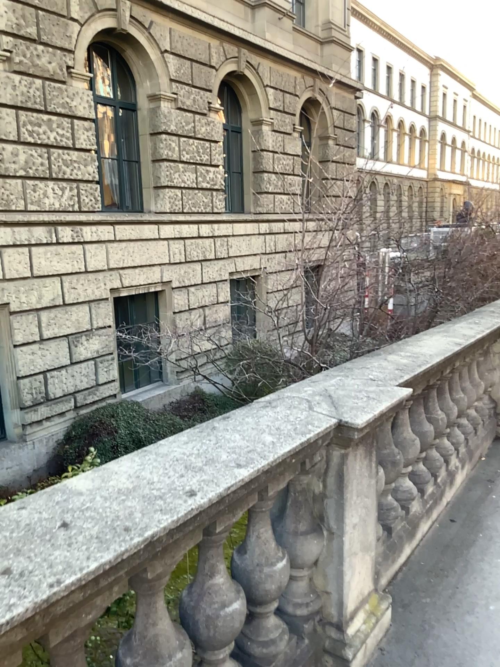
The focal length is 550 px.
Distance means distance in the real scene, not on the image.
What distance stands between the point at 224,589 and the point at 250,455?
17.9 inches

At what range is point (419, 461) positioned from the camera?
310cm

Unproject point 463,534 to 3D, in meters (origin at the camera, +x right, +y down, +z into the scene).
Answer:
(1.20, 1.17, 3.09)

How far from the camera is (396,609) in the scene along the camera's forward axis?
2432 mm

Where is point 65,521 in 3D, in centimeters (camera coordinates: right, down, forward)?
(-37, 39, 110)

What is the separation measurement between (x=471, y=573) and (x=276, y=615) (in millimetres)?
1240

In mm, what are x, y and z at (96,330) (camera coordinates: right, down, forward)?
(-1170, 36, 4227)

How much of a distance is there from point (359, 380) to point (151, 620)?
1225 millimetres

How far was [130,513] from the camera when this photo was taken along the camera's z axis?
3.76 ft

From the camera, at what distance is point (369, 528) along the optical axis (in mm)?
2141

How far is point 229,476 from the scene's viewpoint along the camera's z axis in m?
1.34

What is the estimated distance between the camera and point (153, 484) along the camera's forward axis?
1273 mm

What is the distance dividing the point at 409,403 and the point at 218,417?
1.47m

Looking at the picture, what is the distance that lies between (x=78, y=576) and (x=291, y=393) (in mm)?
1206

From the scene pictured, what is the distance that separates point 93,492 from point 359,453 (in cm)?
114

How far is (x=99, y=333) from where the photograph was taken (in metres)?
4.24

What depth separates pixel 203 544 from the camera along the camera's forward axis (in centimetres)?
152

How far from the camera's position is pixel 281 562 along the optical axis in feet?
6.33
